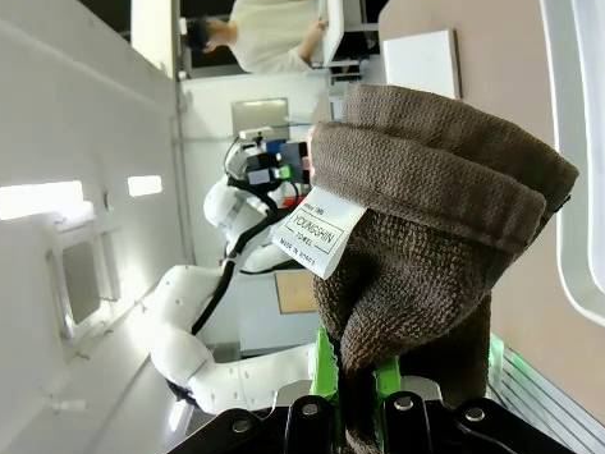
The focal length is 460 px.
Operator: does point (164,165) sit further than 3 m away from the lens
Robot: Yep
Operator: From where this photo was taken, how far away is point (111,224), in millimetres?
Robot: It's roughly 3631 mm from the lens.
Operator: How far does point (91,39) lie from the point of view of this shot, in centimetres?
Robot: That's 341.5 cm.
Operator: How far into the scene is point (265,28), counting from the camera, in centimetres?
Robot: The camera is 228.5 cm from point (265,28).
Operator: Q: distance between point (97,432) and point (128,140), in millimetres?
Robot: They're about 2681 mm apart.
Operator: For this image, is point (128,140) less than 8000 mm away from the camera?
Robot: Yep
